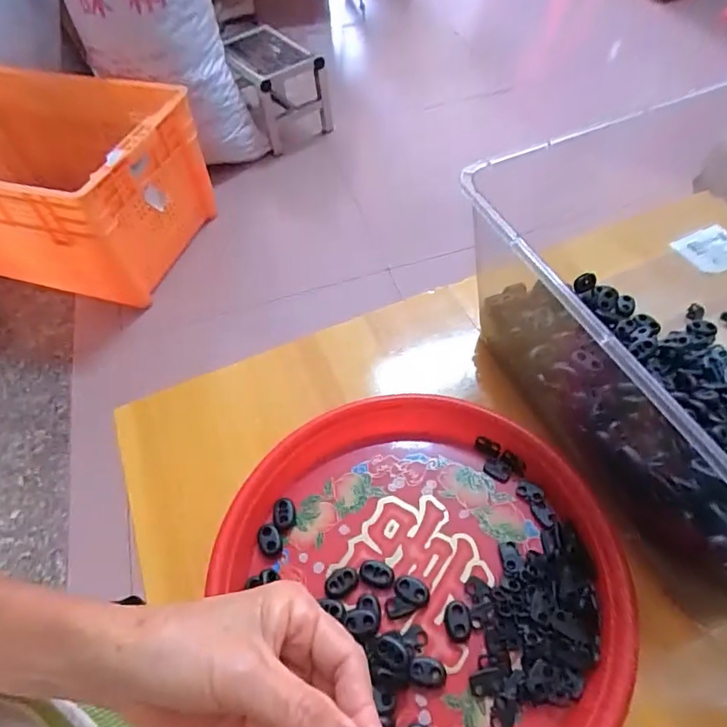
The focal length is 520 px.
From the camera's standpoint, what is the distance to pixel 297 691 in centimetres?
21.9

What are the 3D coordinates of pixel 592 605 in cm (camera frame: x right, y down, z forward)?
(13.0, 13.7, 29.6)

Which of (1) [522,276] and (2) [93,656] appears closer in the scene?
(2) [93,656]

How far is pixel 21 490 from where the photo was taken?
3.071 ft

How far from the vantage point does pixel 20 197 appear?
0.970 metres

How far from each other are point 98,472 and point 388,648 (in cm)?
89.7

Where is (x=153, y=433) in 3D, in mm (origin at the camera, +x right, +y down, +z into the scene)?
(-175, 58, 434)

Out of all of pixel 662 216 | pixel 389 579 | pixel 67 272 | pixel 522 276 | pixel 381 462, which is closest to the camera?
pixel 389 579

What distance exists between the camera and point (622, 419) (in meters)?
0.308

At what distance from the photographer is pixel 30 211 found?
0.998m

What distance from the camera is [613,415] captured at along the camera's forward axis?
312 millimetres

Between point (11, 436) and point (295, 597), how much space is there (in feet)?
3.258

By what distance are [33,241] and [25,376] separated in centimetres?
42.2

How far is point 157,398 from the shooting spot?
423mm

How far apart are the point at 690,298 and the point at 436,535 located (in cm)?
30.0

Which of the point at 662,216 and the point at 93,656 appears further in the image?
the point at 662,216

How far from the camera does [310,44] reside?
2.432 m

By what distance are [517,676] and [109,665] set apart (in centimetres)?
20.9

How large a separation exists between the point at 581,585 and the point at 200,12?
151.0 centimetres

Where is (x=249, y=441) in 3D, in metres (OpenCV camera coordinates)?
(-0.100, 0.068, 0.457)

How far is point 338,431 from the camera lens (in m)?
0.371

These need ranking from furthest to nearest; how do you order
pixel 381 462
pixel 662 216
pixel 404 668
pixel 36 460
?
1. pixel 36 460
2. pixel 662 216
3. pixel 381 462
4. pixel 404 668

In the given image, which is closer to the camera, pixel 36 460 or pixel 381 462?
pixel 381 462
